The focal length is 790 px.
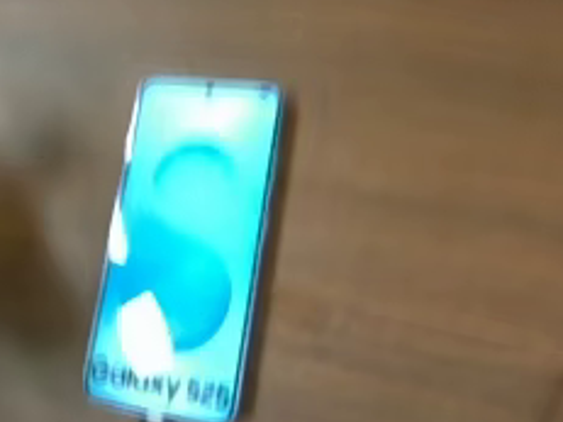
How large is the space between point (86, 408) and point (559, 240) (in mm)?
204

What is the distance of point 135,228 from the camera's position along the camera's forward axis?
34.3 centimetres

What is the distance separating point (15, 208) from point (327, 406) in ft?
0.547

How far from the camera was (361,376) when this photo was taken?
1.061ft

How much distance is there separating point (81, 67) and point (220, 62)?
7.0cm

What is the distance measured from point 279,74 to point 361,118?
0.138 feet

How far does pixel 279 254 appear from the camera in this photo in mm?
338

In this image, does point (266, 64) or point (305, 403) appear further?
point (266, 64)

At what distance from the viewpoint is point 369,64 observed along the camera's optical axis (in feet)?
1.130

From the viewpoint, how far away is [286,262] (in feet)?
1.104

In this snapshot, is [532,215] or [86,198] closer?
[532,215]

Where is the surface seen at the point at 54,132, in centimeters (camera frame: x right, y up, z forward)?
(-10.8, 3.7, 36.8)

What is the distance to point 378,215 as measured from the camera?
13.10 inches

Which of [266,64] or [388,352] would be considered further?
[266,64]

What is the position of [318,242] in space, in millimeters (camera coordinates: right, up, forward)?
(14, -12, 335)

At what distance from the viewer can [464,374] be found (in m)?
0.317

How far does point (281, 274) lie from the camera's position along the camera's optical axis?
0.336 metres

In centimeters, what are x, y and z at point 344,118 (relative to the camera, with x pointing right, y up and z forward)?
(2.7, 4.0, 34.2)

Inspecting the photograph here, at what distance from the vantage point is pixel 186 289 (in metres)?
0.334

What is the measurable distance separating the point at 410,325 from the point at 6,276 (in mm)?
181

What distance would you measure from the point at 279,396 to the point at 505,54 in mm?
167
